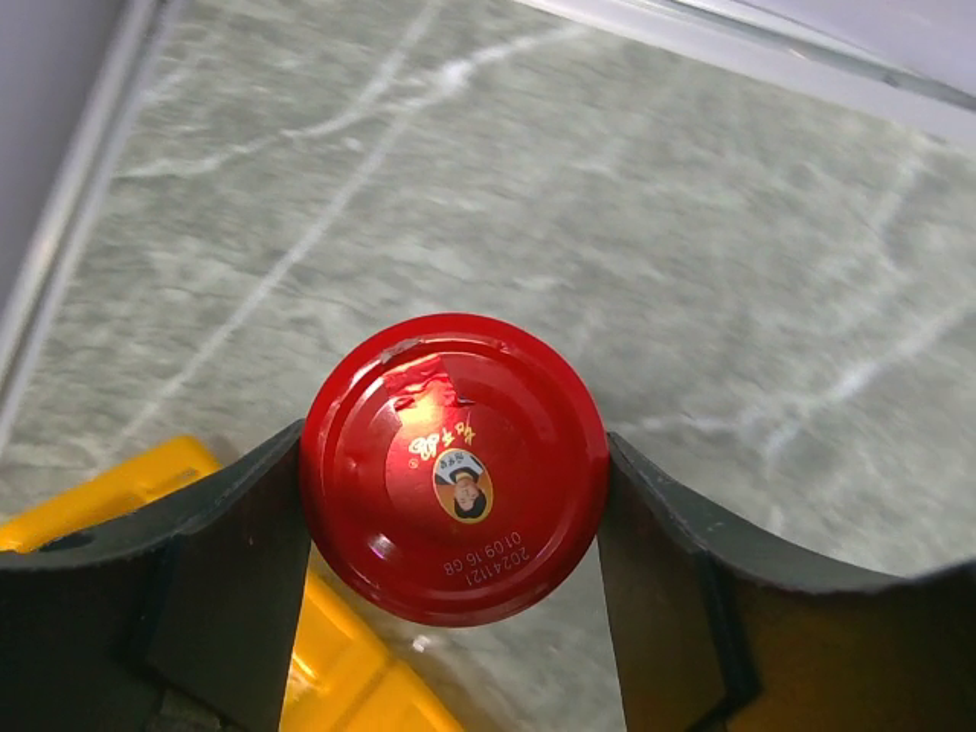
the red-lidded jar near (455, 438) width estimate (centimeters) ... 6.2
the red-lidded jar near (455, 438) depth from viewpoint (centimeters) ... 12.1
